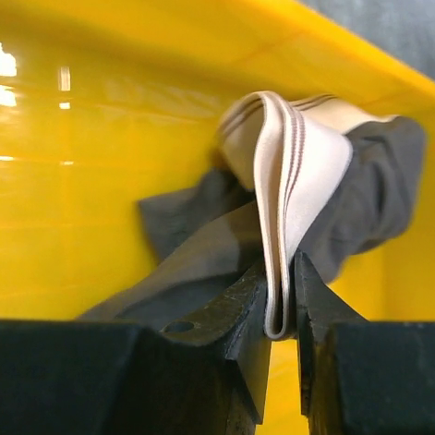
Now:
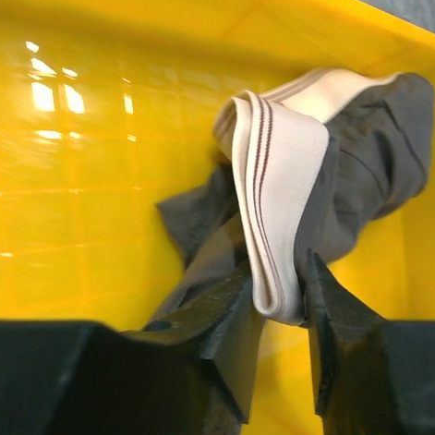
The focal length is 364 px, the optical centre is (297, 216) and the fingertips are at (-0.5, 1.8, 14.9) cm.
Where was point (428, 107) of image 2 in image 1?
[419, 150]
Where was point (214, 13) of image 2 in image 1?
[230, 41]
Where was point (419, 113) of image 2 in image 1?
[413, 154]
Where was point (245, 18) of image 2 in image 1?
[259, 50]
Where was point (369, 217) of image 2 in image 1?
[354, 249]
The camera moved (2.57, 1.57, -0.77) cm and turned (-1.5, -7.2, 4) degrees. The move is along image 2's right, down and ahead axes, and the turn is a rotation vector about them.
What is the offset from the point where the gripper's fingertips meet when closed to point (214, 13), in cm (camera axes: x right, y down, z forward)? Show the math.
In image 1: (230, 41)
Lens distortion: small
Corrected for the turn = (230, 41) rotated by (1.5, 7.2, -4) degrees = (264, 36)
Disparity in x = 264 - 214 = 50 px
Pixels from centre = 264 - 297 = -33 px
Depth = (focal length * move right - pixels from centre * move ahead) / disparity = (364 * 2.57 - (-33) * (-0.77)) / 50 = (935.48 - 25.41) / 50 = 910.07 / 50 = 18.2 cm
Right of the camera ≈ -4.2 cm
Down from the camera ≈ -10.3 cm
Offset = (right, down, depth) - fingertips = (-4.2, -10.3, 18.2) - (-0.5, 1.8, 14.9) = (-3.7, -12.1, 3.3) cm
Between the fingers? no
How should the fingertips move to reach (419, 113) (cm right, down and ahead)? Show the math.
In image 1: (413, 154)
Lens distortion: small
Corrected for the turn = (413, 154) rotated by (1.5, 7.2, -4) degrees = (461, 131)
Disparity in x = 461 - 419 = 42 px
Pixels from centre = 461 - 297 = 164 px
Depth = (focal length * move right - pixels from centre * move ahead) / disparity = (364 * 2.57 - 164 * (-0.77)) / 42 = (935.48 - (-126.28)) / 42 = 1061.76 / 42 = 25.3 cm
Right of the camera ≈ 8.6 cm
Down from the camera ≈ -7.2 cm
Offset = (right, down, depth) - fingertips = (8.6, -7.2, 25.3) - (-0.5, 1.8, 14.9) = (9.1, -9.0, 10.4) cm
Between the fingers? no
